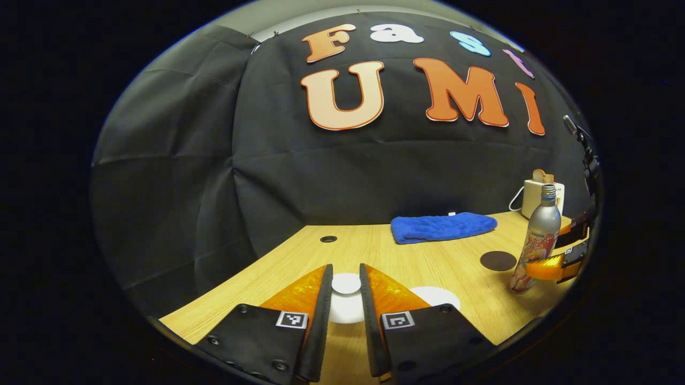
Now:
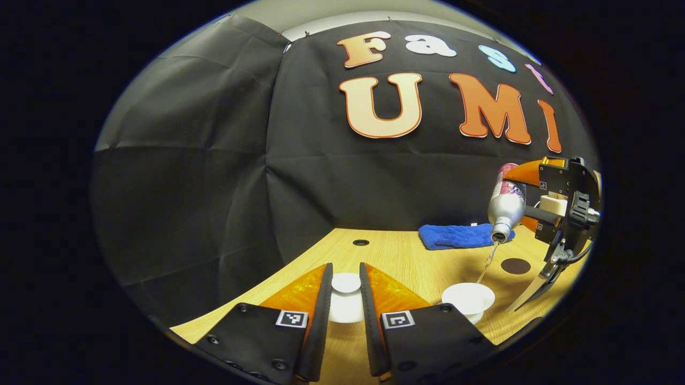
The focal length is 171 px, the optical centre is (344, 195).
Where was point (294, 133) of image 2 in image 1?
[258, 132]
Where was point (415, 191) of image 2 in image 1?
[383, 183]
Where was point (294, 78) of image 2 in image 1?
[258, 78]
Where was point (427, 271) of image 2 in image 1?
[396, 267]
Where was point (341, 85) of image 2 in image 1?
[303, 80]
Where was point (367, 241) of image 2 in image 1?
[335, 238]
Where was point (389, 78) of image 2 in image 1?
[350, 68]
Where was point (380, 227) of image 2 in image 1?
[351, 222]
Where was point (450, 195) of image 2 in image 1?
[422, 184]
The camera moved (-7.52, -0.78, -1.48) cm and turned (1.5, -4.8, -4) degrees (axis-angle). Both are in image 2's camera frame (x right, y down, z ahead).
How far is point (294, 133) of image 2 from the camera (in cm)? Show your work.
Same point in image 1: (258, 132)
Lens distortion: too large to triangulate
Depth by eye: about 64.6 cm
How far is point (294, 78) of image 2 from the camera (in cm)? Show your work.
Same point in image 1: (258, 78)
Lens distortion: too large to triangulate
Depth by eye: about 60.0 cm
